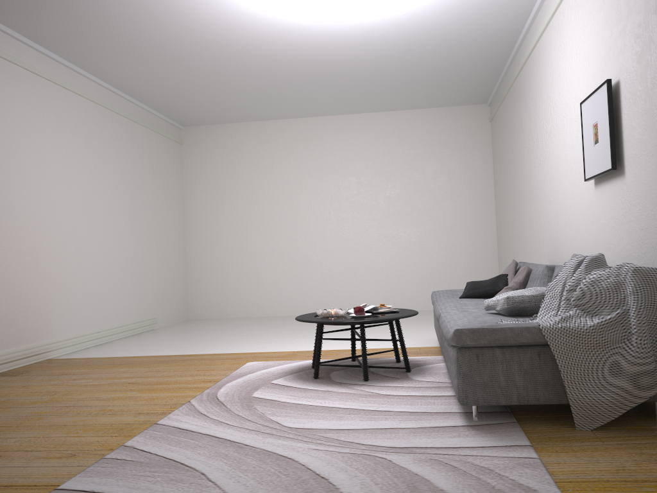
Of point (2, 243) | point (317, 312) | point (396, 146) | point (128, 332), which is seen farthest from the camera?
point (396, 146)

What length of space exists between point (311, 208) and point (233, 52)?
3393 mm

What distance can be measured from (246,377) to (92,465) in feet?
5.98

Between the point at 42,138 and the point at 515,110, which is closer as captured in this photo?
the point at 42,138

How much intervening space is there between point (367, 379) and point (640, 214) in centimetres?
203

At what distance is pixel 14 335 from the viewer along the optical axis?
17.4 feet

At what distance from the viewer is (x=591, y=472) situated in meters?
2.20

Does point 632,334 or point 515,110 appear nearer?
point 632,334

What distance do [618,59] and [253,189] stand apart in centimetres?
667

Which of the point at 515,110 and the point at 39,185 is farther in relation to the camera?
the point at 515,110

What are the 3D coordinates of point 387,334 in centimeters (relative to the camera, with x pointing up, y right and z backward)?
(-99, 41, -643)

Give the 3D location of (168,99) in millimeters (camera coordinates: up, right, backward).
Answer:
(2052, -2549, -7921)

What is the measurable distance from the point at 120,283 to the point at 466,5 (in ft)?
17.2

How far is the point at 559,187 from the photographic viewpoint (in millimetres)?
5101

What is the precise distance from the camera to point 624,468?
87.4 inches

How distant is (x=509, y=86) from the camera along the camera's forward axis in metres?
7.12

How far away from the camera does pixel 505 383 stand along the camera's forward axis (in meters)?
2.83

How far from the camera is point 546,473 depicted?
7.15 ft

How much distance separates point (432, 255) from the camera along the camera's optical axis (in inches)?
356

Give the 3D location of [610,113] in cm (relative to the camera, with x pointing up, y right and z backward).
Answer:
(84, 163, -357)

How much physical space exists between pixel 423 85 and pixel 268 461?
6.37m

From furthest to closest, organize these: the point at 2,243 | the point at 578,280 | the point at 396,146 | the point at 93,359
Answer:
the point at 396,146, the point at 93,359, the point at 2,243, the point at 578,280

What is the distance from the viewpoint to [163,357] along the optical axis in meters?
5.49
